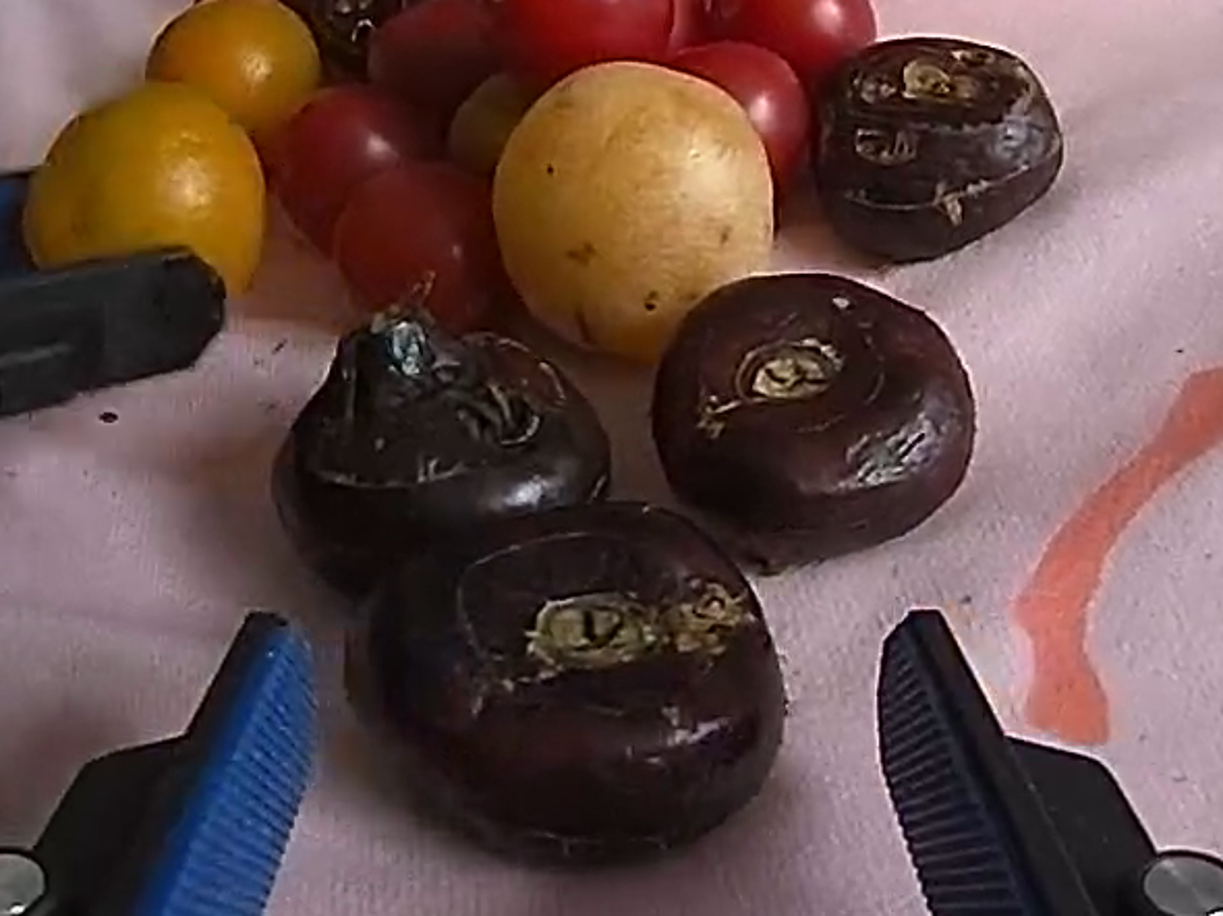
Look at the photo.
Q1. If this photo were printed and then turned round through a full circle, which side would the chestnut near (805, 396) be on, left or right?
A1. right

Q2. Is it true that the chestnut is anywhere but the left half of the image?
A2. yes

